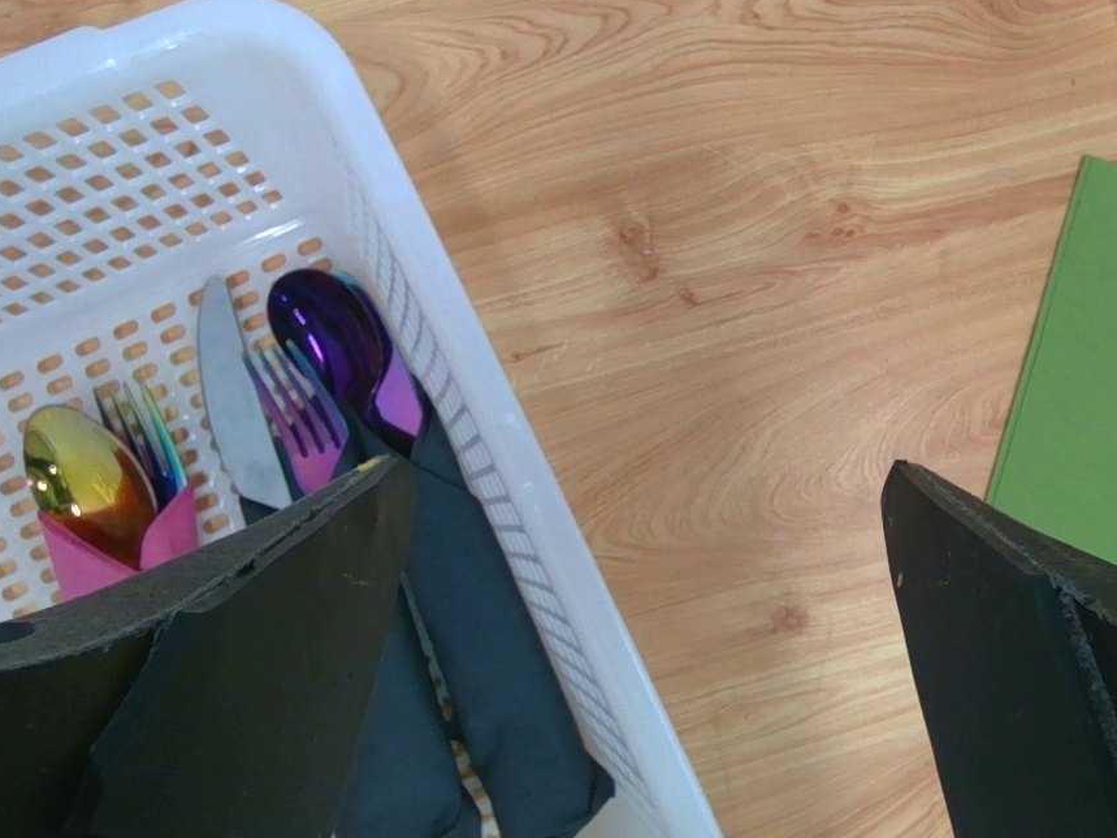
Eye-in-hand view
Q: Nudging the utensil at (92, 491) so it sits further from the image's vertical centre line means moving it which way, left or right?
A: left
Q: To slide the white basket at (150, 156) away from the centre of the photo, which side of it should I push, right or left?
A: right
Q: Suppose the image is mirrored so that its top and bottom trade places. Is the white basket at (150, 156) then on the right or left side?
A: left
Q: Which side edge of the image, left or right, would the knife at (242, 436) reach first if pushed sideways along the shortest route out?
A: left
